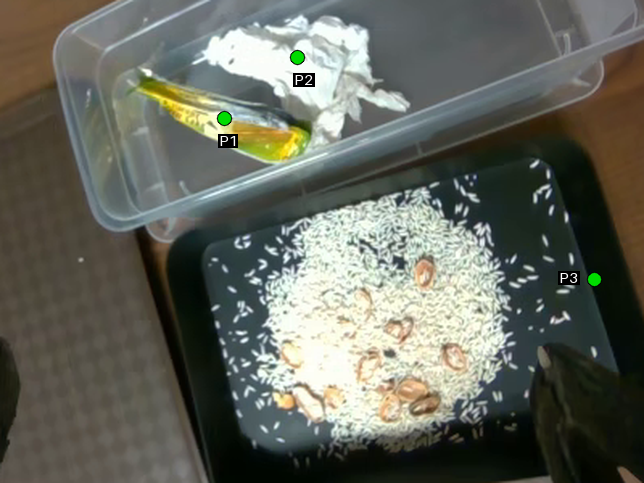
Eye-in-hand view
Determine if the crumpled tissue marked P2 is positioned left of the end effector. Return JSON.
{"value": false}
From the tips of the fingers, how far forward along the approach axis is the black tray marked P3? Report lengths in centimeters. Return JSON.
{"value_cm": 20.0}
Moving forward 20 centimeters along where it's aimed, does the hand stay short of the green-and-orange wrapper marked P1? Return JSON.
{"value": true}
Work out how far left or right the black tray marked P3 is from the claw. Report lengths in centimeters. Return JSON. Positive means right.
{"right_cm": 20.1}
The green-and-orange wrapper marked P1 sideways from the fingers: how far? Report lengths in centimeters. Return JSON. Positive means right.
{"right_cm": -3.2}
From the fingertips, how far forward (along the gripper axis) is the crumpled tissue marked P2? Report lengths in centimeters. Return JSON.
{"value_cm": 28.5}
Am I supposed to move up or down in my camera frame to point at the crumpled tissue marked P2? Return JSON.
{"value": "up"}
